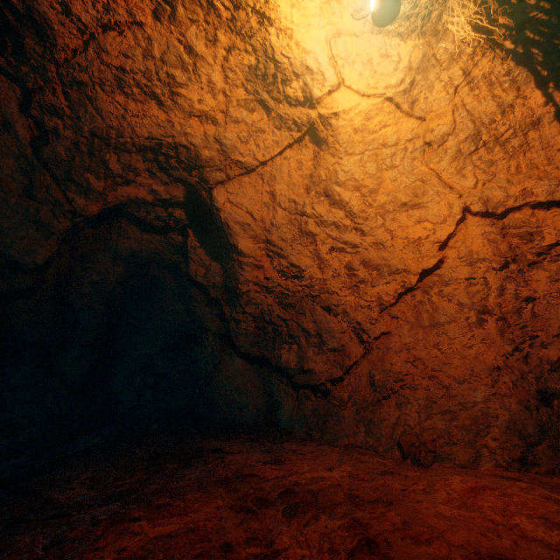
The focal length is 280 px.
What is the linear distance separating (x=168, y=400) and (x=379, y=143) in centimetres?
549

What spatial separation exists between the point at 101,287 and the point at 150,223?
1336 mm

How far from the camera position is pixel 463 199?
3453 mm

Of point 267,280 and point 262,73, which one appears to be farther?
point 267,280

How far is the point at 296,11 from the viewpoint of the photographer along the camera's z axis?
3.00m

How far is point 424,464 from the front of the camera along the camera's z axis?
2256 millimetres

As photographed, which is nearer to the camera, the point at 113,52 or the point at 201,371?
the point at 113,52

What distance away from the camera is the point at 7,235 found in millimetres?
3695

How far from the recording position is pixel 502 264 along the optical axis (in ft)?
10.2

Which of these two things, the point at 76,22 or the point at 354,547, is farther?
the point at 76,22

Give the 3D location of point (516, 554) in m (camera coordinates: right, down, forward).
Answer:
(1.00, 1.16, 1.19)

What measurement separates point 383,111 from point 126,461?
200 inches

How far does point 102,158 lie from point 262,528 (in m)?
4.53

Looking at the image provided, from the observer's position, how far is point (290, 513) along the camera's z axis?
5.97ft

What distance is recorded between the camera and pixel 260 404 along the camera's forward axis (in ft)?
14.6

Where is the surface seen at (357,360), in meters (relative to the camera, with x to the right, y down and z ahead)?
(1.01, 1.05, 3.65)

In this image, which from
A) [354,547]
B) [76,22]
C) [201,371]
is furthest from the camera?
[201,371]

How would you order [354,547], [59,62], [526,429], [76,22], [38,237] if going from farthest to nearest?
1. [38,237]
2. [59,62]
3. [76,22]
4. [526,429]
5. [354,547]

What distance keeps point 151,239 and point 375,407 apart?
4.40m

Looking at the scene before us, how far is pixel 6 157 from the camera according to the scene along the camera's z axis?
353 centimetres

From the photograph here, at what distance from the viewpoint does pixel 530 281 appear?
2996 mm

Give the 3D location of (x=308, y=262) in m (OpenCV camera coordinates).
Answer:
(0.45, -0.28, 4.44)

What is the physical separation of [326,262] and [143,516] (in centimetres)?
352
